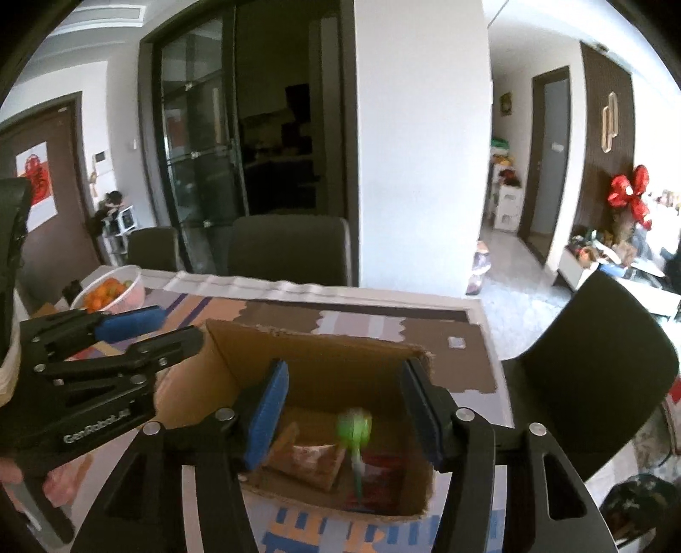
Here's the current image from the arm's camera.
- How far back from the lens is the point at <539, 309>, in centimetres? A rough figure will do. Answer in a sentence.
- Looking through the camera, the point at <539, 309> is about 158 centimetres away.
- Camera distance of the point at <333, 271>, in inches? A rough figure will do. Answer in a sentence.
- The point at <333, 271> is at a depth of 26 inches.
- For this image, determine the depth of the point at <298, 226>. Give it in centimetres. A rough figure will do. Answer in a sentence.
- The distance between the lens and the point at <298, 226> is 67 centimetres.
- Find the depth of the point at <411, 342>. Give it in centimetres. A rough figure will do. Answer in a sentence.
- The camera is separated from the point at <411, 342> by 43 centimetres.
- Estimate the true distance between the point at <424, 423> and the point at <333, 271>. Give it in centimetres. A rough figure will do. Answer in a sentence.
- distance from the point at <424, 423> to the point at <333, 271> is roughly 60 centimetres
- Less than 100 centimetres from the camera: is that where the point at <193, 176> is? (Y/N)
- N
